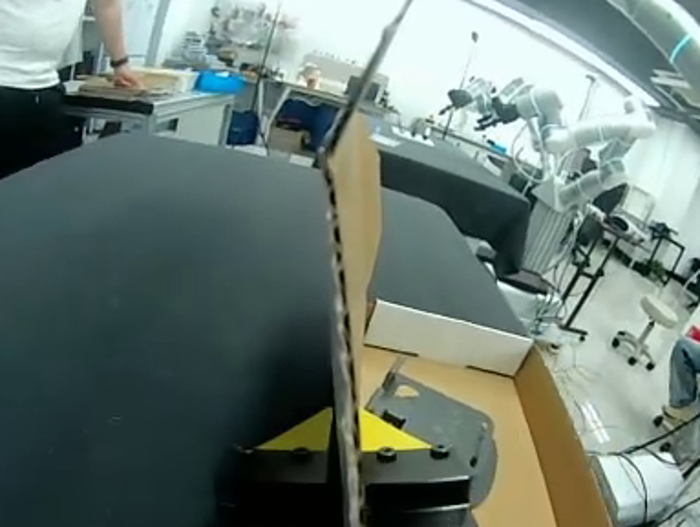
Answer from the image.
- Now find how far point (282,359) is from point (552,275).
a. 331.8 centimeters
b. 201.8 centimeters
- b.
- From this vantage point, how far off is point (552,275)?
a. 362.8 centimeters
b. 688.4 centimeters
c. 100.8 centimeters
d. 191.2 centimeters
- d.
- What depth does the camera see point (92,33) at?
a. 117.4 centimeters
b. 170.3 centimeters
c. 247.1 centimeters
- c.
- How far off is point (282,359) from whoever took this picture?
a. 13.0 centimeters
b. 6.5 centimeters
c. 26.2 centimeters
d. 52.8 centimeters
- c.
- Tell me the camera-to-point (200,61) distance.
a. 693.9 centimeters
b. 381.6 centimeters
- b.
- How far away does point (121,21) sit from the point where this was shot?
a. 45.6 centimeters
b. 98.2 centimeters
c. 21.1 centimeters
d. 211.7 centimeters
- b.
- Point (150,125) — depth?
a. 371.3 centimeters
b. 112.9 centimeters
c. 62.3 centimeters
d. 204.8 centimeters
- b.
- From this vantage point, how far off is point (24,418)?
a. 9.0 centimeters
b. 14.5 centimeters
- b.
